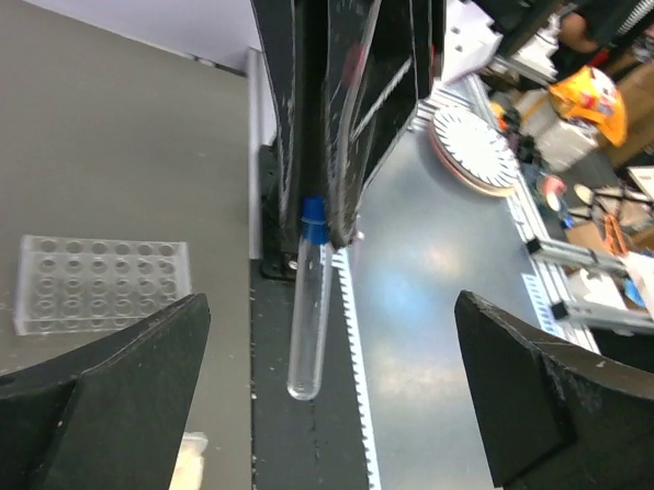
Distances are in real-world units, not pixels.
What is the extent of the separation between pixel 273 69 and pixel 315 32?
0.018 m

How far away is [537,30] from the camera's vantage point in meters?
0.449

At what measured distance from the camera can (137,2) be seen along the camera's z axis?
0.592 metres

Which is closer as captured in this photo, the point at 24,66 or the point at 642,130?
the point at 24,66

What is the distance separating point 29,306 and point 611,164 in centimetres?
468.1

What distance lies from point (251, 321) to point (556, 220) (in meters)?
2.720

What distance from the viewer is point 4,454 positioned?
59 mm

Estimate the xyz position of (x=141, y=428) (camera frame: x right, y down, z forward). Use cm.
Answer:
(-4.3, 4.2, 9.8)

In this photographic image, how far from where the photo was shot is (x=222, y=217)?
49.7 centimetres

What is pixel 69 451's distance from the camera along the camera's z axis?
0.072 metres

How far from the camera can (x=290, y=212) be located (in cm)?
14.8

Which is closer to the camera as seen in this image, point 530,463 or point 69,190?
point 530,463

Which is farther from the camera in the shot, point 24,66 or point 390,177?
point 390,177

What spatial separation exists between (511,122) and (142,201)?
10.621ft

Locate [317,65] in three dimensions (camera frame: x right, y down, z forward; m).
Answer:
(-0.003, -0.058, 0.139)

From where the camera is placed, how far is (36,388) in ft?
0.222

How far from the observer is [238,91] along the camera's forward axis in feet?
2.059

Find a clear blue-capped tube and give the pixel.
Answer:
[308, 315]
